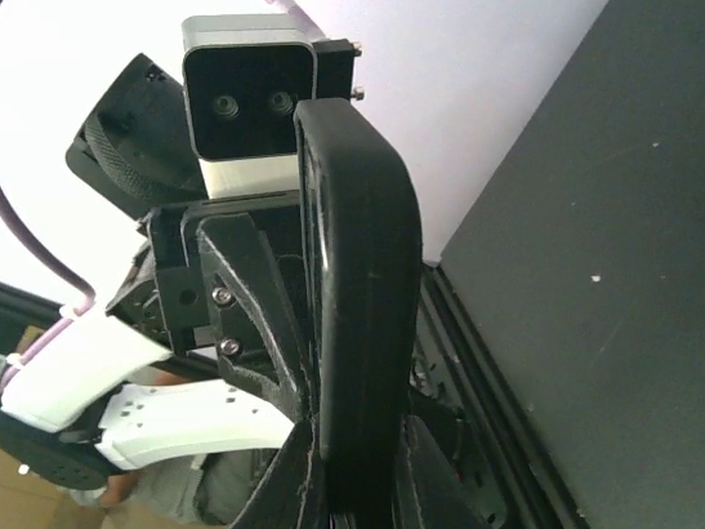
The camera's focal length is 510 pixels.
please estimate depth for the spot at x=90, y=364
361 mm
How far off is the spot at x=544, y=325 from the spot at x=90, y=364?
358 mm
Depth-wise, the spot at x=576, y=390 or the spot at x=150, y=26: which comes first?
the spot at x=576, y=390
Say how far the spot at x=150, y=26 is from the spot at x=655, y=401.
562 mm
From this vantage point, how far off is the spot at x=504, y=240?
532 mm
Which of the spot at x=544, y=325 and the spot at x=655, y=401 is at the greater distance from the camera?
the spot at x=544, y=325
